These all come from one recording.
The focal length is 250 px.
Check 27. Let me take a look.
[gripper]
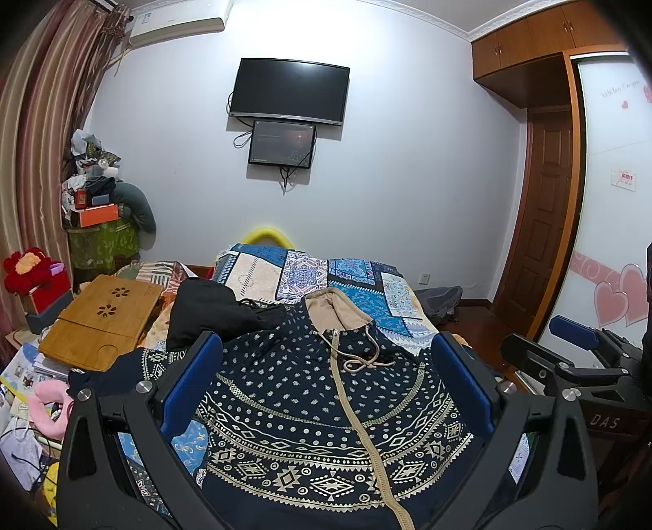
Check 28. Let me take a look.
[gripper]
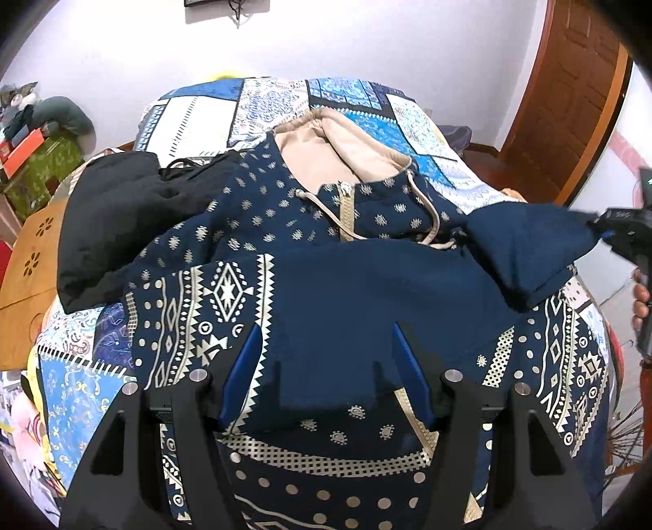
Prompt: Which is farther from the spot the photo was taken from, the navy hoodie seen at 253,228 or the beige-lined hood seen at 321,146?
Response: the beige-lined hood

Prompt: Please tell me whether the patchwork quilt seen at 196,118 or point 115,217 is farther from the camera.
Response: the patchwork quilt seen at 196,118

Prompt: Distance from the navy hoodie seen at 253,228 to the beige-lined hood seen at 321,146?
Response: ~0.17 m

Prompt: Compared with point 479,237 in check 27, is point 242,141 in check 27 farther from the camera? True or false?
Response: false

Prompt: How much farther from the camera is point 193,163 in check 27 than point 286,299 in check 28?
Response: 1.20 m

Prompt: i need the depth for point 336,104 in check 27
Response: ~1.34 m

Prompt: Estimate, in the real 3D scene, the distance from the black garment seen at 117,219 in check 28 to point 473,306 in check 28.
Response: ~0.34 m

